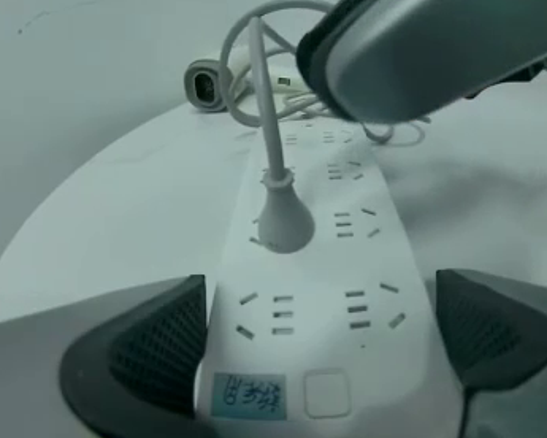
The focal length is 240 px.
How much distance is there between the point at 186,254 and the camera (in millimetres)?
165

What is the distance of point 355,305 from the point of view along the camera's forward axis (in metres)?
0.086

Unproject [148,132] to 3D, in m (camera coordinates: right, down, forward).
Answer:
(-0.168, -0.105, 0.293)

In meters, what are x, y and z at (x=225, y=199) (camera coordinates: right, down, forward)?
(-0.038, -0.015, 0.192)

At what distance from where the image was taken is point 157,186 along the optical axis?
0.714 ft

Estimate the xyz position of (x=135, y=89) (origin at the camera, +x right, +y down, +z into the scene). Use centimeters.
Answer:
(-21.2, -17.6, 30.7)

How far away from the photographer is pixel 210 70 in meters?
0.260

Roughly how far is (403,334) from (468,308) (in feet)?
0.080

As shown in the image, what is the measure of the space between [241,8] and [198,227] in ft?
1.207

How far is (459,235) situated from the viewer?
12.2cm

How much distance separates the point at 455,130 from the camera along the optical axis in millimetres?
195

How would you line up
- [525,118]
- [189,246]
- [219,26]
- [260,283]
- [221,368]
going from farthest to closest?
1. [219,26]
2. [525,118]
3. [189,246]
4. [260,283]
5. [221,368]

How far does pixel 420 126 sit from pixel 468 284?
0.216 meters

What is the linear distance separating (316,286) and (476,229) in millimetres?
116

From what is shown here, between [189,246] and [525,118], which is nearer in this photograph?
[189,246]

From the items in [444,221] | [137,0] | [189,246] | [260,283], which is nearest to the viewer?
[260,283]

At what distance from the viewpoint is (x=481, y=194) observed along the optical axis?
0.448 feet

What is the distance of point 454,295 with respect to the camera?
0.069 meters

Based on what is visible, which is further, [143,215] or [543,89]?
[543,89]

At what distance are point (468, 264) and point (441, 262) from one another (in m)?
0.017

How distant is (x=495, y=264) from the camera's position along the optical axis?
0.104m

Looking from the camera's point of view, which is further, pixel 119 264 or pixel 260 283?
pixel 119 264

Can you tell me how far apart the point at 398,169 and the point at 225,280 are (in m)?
0.153
